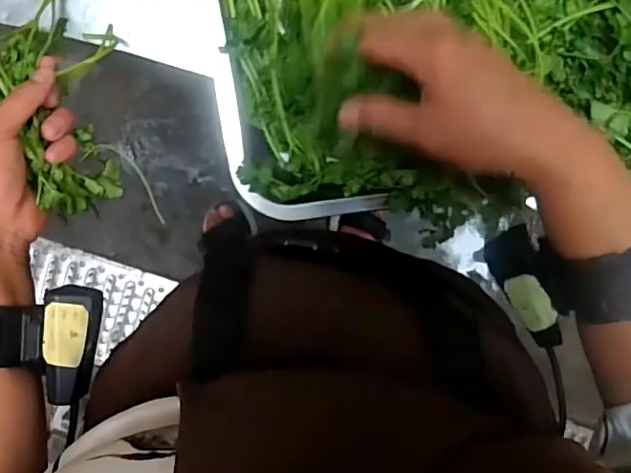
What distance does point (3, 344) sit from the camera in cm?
29.5

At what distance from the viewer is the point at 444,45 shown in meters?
0.289

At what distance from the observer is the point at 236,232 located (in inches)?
18.67

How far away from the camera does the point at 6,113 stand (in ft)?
1.018

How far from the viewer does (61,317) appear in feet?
1.034
